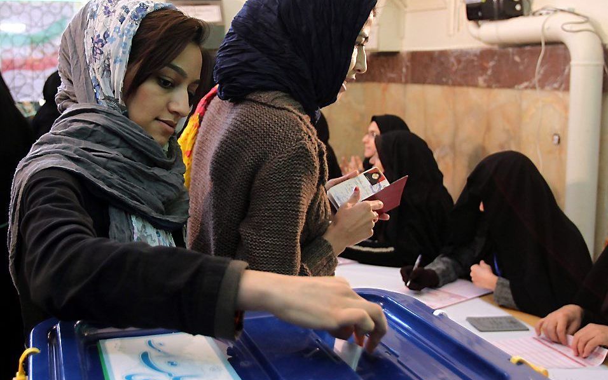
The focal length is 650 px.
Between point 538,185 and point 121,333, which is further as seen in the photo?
point 538,185

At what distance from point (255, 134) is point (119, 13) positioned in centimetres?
34

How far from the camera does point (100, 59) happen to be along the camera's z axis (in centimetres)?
122

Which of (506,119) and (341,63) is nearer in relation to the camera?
(341,63)

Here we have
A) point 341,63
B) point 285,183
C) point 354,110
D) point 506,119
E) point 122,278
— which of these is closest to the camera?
point 122,278

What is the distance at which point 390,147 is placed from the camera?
3215 mm

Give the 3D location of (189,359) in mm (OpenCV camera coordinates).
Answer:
(-133, 198, 759)

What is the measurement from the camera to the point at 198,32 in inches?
49.7

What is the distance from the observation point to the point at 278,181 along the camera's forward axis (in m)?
1.22

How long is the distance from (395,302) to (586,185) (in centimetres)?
213

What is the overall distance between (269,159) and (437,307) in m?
1.33

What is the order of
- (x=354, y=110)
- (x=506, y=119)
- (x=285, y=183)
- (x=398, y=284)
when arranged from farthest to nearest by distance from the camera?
1. (x=354, y=110)
2. (x=506, y=119)
3. (x=398, y=284)
4. (x=285, y=183)

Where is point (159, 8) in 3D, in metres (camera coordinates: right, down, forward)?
(-0.28, -0.36, 1.27)

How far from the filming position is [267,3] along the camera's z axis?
1.38m

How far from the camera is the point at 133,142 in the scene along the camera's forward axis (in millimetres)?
1193

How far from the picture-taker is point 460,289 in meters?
2.60

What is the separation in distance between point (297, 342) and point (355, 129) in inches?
173

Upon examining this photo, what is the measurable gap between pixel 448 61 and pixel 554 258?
1.72m

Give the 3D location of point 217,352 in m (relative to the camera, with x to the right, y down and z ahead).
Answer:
(-0.10, 0.20, 0.78)

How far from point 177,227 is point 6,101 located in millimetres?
1551

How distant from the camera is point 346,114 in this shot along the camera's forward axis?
5101 millimetres

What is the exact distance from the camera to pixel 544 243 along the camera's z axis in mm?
2542

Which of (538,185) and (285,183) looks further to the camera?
(538,185)
